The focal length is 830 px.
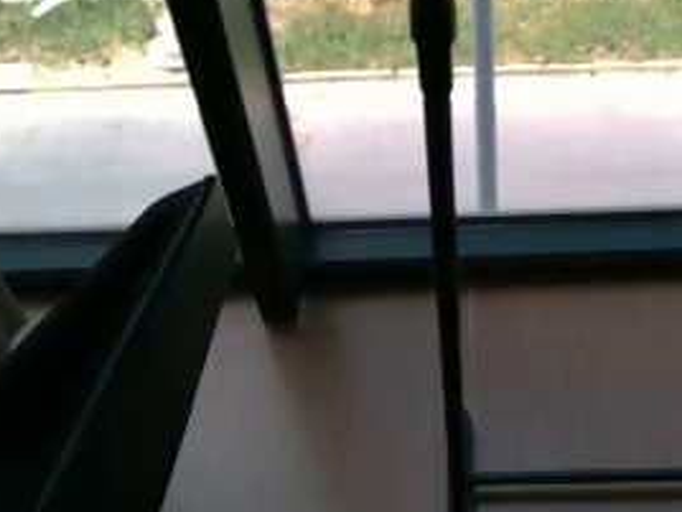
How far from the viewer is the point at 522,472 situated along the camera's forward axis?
1.29m

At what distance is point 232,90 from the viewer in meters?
1.26

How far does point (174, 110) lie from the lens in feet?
5.12

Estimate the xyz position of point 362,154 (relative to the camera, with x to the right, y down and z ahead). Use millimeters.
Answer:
(45, -190, 1555)

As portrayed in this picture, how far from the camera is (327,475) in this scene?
54.16 inches

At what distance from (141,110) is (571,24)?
2.563 feet

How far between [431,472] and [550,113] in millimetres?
656

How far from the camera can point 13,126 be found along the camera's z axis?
1.65 meters

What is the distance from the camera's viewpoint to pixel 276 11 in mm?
1384

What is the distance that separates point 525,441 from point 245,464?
0.46 m

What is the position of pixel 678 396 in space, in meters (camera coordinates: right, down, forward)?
(0.576, 0.241, 1.355)

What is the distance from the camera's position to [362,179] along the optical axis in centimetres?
159.8

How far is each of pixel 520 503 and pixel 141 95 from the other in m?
0.96

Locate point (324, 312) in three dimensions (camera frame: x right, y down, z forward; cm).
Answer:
(-2.5, 10.7, 163.6)

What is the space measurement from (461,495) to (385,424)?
0.21 m

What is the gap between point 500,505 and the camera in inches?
49.94

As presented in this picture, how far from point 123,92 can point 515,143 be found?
0.71m

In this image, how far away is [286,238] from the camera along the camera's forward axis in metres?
1.51
